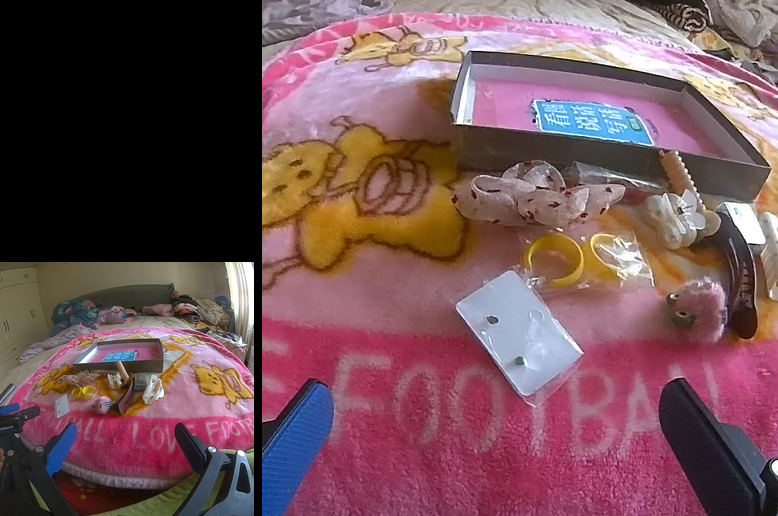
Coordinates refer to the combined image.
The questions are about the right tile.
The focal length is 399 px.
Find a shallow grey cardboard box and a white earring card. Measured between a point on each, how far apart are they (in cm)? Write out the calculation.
Shallow grey cardboard box: pixel (596, 158), depth ≈ 30.2 cm
White earring card: pixel (518, 340), depth ≈ 20.7 cm
Difference across the image ≈ 14.6 cm
Depth difference = 30.2 − 20.7 = 9.5 cm
Straight-line distance = √(difference across the image² + depth difference²) = √(14.6² + 9.5²) = 17.4 cm
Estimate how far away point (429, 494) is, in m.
0.170
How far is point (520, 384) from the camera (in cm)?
19.6
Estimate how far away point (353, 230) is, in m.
0.255
